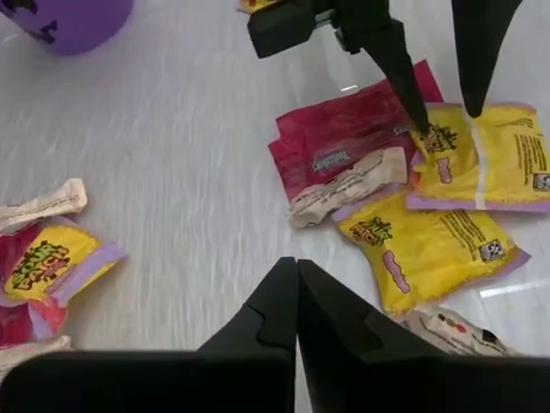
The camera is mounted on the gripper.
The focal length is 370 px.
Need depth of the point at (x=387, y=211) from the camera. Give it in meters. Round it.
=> 0.22 meters
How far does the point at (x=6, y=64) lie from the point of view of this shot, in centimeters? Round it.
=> 39 centimeters
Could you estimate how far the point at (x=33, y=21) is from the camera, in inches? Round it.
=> 13 inches
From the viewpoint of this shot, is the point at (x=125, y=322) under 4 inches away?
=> No
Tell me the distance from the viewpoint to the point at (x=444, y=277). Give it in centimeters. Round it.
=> 20 centimeters
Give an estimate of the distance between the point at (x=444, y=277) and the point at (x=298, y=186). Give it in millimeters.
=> 102 millimeters
